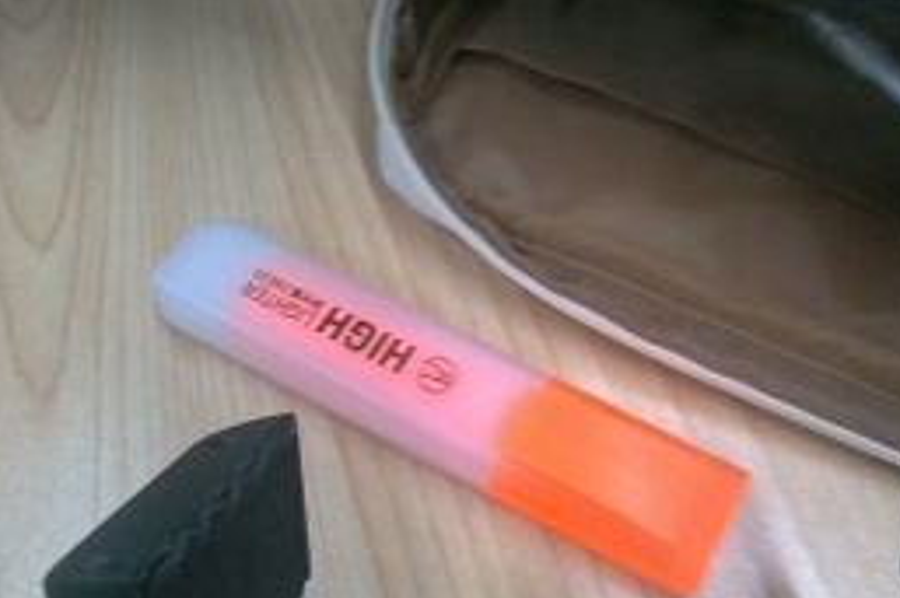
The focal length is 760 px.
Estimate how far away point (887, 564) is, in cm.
13.3
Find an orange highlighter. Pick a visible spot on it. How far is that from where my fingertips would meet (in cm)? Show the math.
Where the fingertips would meet: pixel (601, 452), depth ~ 11.2 cm
Orange highlighter: pixel (632, 491), depth ~ 12.7 cm
Ahead = object depth - fingertip depth = 12.7 - 11.2 = 1.5 cm
Right of the fingertips ~ 0.6 cm
Down from the fingertips ~ 0.7 cm
Total distance = sqrt(ahead**2 + right**2 + down**2) = sqrt(1.5**2 + 0.6**2 + 0.7**2) = 1.8 cm
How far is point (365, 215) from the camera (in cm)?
17.0
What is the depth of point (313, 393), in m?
0.14
